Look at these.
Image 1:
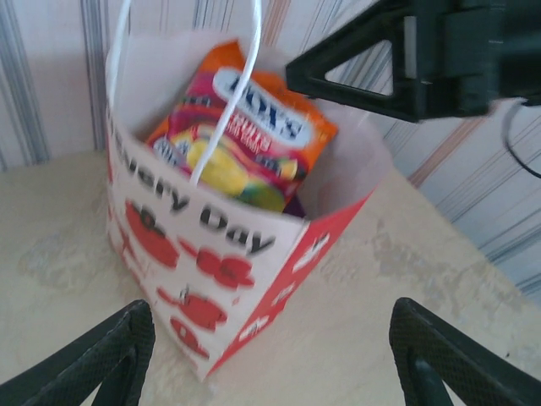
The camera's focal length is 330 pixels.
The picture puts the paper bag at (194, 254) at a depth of 8 inches.
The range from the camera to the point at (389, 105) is 7 inches.
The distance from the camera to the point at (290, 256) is 7 inches.
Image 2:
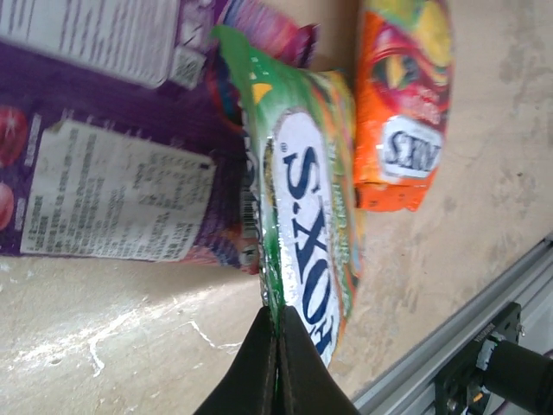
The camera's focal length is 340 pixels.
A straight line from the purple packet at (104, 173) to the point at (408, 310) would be 11 inches long.
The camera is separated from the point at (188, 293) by 7 inches.
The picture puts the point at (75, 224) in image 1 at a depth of 16 inches.
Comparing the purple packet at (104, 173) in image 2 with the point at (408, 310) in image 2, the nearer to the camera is the purple packet at (104, 173) in image 2.
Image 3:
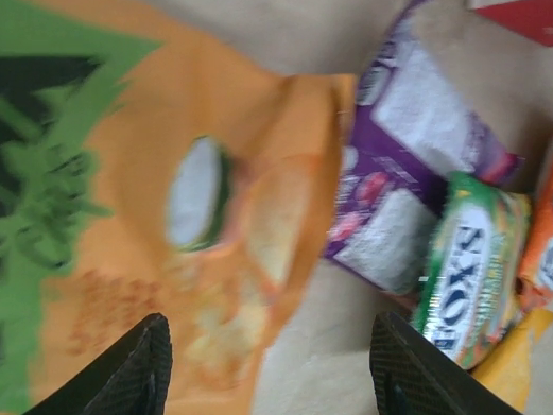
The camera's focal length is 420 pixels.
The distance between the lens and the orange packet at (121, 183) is 5 inches.
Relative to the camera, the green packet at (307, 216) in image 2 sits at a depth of 4 inches.
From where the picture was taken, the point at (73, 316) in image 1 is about 14 inches away.
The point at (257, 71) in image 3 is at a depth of 6 inches.
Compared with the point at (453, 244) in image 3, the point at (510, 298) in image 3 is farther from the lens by 2 inches.
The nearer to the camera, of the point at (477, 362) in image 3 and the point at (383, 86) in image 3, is the point at (383, 86) in image 3.
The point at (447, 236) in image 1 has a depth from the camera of 24 inches.
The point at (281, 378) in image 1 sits 15 inches from the camera.
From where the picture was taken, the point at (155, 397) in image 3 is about 3 inches away.
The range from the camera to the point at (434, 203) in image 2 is 12 inches.
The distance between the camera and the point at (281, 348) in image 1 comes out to 15 inches.
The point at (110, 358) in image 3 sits 3 inches from the camera.
